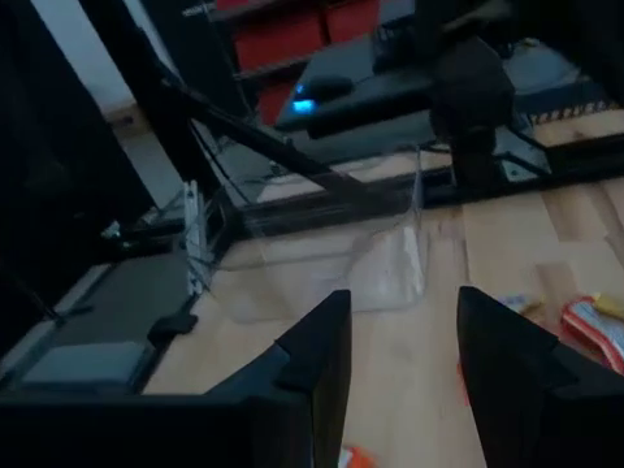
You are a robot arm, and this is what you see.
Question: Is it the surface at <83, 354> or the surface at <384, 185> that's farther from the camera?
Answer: the surface at <83, 354>

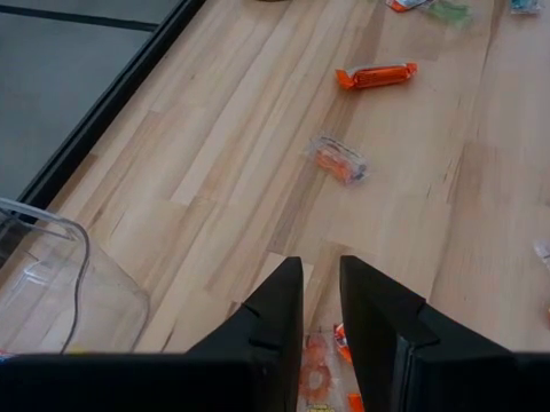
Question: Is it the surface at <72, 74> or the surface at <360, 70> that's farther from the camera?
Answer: the surface at <72, 74>

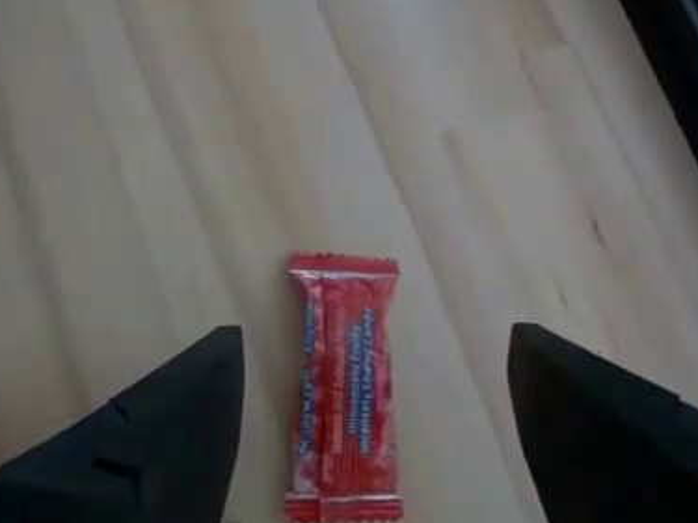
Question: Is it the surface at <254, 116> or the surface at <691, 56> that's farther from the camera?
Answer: the surface at <691, 56>

